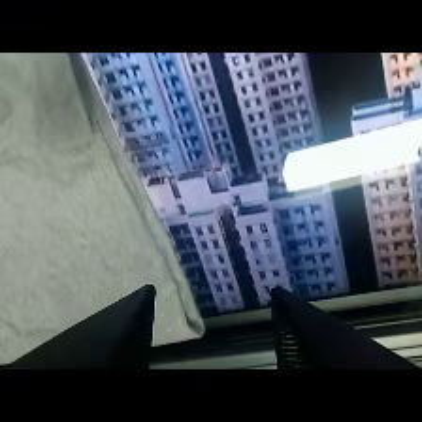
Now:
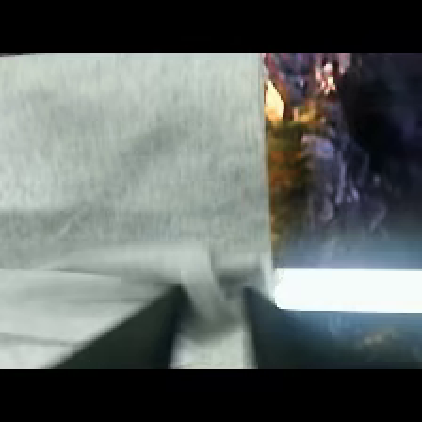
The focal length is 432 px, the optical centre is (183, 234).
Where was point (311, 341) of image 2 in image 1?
on the gripper
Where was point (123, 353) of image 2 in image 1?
on the gripper
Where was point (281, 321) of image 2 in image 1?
on the gripper
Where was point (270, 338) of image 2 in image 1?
on the gripper
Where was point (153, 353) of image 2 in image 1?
on the gripper
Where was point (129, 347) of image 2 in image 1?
on the gripper
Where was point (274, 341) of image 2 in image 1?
on the gripper
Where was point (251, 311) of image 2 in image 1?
on the gripper
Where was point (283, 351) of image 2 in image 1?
on the gripper
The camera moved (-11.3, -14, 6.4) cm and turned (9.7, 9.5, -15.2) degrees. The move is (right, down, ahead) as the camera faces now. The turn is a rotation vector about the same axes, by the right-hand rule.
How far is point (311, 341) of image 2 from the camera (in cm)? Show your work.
In image 1: it moves with the camera, so can't triangulate
Estimated depth: about 11.3 cm
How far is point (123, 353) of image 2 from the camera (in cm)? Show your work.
In image 1: it moves with the camera, so can't triangulate
Estimated depth: about 10.5 cm
